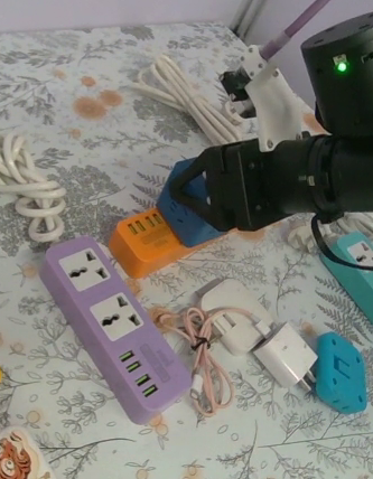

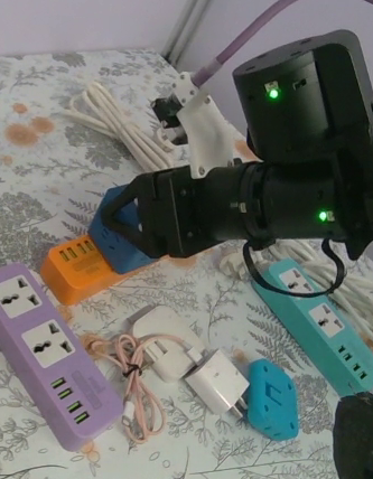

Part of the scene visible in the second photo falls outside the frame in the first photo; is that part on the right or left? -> right
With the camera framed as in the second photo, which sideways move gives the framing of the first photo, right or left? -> left
